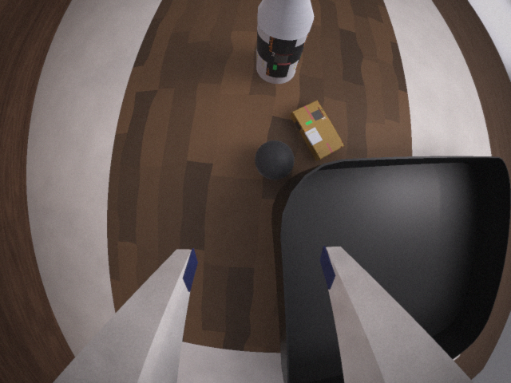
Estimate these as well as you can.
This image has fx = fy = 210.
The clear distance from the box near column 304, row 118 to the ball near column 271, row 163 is 0.025 m.
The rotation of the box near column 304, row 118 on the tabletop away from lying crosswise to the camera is 61 deg.
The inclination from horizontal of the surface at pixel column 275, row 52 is 90 deg.
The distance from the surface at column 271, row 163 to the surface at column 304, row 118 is 0.071 m.
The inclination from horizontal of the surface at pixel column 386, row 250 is 0 deg.
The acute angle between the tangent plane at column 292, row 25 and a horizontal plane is 68 deg.
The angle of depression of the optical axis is 89 deg.
